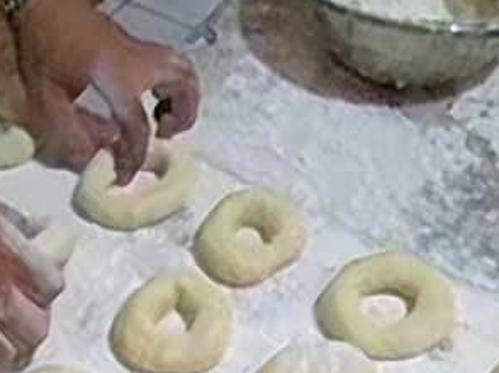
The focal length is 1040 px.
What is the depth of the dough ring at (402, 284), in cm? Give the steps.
Edges: (314, 306), (455, 307)
Actual size ~ 8.9 cm
Apparent size = sqrt((455 - 314)**2 + (307 - 306)**2) = 141 px
Depth = focal length * actual size / apparent size = 1040 * 8.9 / 141 = 65.6 cm
